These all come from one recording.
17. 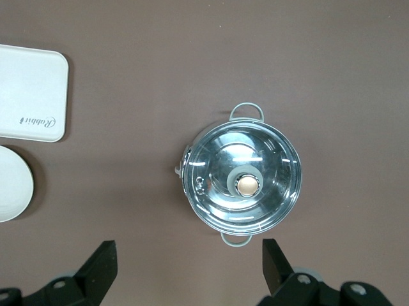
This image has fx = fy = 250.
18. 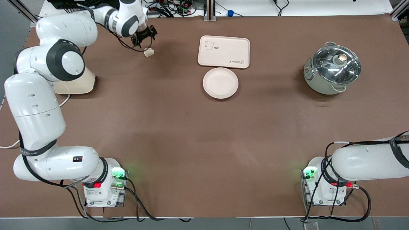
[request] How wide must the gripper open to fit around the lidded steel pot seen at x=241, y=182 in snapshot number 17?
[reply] 24.2cm
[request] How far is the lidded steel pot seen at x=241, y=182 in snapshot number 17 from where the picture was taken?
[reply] 45.6cm
